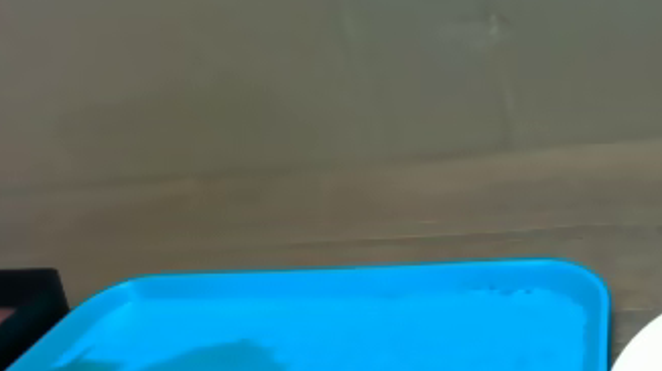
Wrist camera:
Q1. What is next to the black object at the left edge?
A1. A blue tray is next to the black object.

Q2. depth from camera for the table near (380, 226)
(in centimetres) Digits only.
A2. 56.7

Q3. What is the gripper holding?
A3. Nothing that can be seen.

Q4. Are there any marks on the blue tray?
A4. Yes, there are a few small dark marks near its upper right edge.

